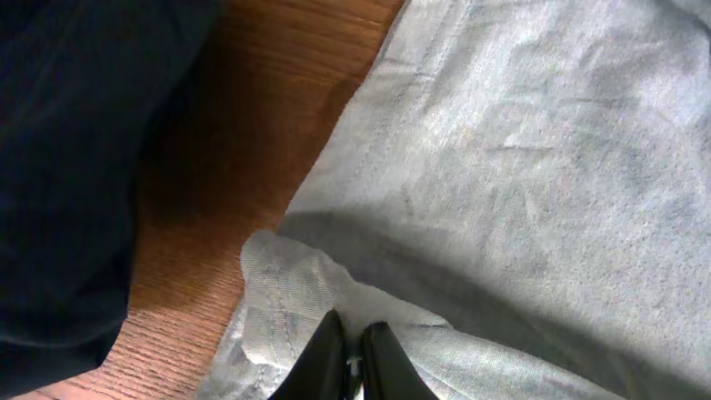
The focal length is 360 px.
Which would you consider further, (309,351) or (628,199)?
(628,199)

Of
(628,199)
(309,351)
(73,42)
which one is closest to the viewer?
(309,351)

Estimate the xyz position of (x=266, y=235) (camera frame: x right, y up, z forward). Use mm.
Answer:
(-35, -13, 139)

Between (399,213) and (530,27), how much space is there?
0.08 metres

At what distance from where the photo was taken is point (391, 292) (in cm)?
13.4

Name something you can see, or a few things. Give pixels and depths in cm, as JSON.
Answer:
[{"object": "folded navy garment", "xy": [78, 167], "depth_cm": 9.2}]

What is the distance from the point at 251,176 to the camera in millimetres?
145

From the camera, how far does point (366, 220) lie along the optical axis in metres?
0.14

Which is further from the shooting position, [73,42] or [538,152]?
[538,152]

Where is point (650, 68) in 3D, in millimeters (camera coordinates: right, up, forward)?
(107, 48, 130)

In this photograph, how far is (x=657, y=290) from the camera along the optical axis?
12.5 centimetres

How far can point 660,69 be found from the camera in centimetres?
12.9

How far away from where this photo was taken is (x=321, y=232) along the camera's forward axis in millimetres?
137

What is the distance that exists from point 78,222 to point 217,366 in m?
0.08

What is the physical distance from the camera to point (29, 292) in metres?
0.09

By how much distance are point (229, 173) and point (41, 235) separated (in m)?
0.07

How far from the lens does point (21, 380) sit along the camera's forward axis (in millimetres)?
101

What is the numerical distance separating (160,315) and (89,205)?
6.6 centimetres
